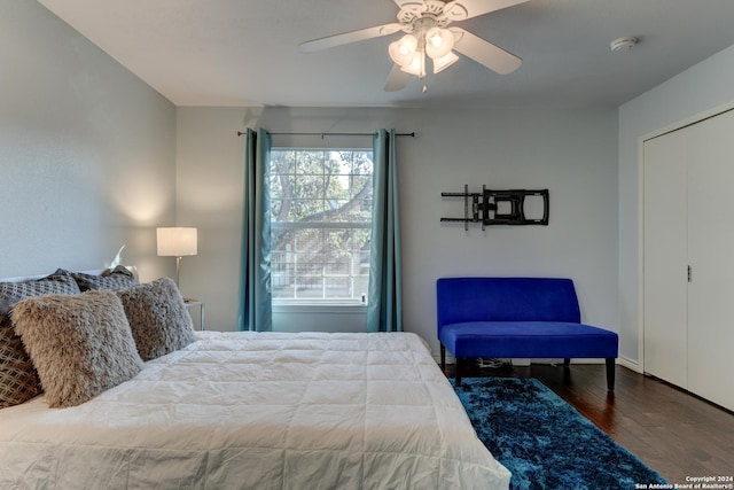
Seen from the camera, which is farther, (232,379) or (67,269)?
(67,269)

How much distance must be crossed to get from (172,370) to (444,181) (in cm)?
280

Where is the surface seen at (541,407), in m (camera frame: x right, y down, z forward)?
(1.22, 1.14, 2.57)

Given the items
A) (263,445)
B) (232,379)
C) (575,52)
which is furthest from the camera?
(575,52)

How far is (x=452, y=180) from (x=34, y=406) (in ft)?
10.9

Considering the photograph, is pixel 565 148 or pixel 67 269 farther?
pixel 565 148

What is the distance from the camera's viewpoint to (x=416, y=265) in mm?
3623

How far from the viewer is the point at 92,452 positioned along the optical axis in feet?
3.99

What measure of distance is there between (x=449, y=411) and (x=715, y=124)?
2979 mm

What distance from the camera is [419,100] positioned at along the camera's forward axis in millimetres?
3430

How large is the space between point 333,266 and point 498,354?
1.72 m

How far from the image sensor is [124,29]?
231cm

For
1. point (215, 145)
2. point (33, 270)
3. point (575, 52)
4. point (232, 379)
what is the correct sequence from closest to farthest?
point (232, 379) → point (33, 270) → point (575, 52) → point (215, 145)

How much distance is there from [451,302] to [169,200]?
9.32ft

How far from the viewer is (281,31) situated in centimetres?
231

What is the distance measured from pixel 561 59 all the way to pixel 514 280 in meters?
1.89

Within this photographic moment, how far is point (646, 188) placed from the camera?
332cm

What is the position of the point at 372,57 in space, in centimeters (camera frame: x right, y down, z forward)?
(4, -134, 264)

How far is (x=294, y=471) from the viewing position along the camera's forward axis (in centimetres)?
120

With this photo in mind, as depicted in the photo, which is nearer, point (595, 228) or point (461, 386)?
point (461, 386)

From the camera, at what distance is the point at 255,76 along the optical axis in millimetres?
2951

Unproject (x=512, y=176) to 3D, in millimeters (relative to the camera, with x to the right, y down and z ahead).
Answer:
(1436, -681, 3645)

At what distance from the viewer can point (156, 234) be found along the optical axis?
3.30m
